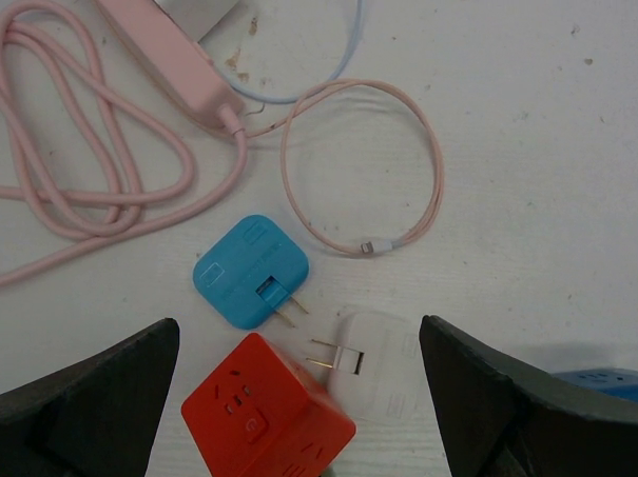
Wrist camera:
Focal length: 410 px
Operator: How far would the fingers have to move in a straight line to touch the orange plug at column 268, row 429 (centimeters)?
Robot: 7.1 centimeters
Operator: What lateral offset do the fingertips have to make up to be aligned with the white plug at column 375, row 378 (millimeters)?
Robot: right: 41 millimeters
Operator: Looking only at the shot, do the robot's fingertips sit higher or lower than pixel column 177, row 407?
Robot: higher
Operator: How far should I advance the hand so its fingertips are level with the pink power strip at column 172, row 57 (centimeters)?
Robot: 17.6 centimeters
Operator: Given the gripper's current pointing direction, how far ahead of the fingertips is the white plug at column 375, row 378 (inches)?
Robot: 1.3 inches
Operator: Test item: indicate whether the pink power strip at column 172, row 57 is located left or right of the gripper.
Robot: left
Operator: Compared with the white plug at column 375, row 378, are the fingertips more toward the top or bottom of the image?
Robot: top
